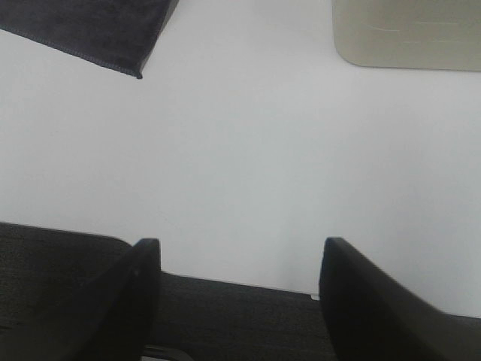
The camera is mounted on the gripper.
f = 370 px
Operator: Should you shift left or right to be lined up with the dark charcoal towel at (x=110, y=33)?
Robot: Left
Operator: how far ahead of the gripper tips is the dark charcoal towel at (x=110, y=33) along its axis
Robot: Around 32 centimeters
